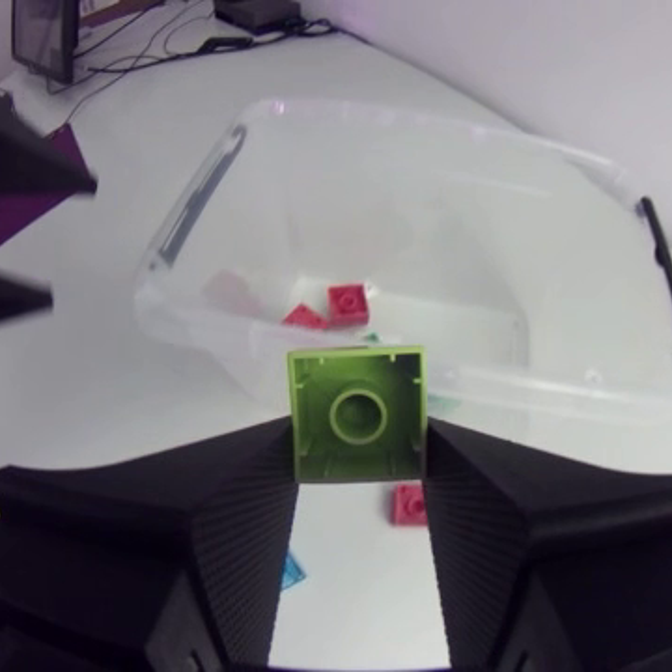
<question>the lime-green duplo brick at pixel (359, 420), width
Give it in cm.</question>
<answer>Best guess: 3.2 centimeters.</answer>
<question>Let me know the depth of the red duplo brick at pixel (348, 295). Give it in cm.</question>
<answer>The depth is 36.3 centimeters.</answer>
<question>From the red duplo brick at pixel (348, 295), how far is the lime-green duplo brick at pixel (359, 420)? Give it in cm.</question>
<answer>The distance is about 26.3 centimeters.</answer>
